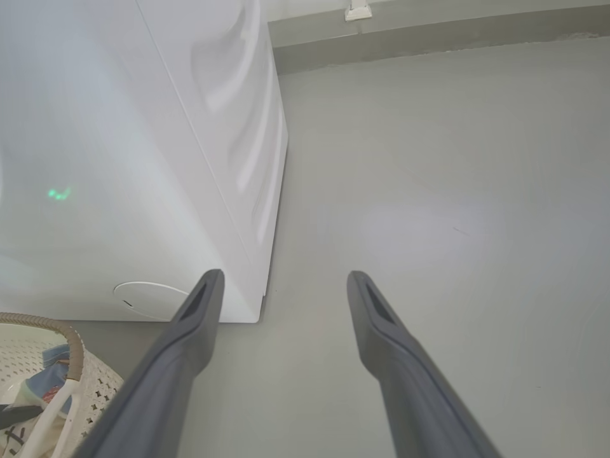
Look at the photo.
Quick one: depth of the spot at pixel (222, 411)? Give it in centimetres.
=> 35 cm
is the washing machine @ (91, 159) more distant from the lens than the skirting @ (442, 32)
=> nope
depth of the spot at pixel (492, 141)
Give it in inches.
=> 24 in
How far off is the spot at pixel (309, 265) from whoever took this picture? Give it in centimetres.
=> 48 cm
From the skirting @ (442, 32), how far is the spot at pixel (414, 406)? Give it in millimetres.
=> 1009 mm
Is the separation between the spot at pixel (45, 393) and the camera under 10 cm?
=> nope
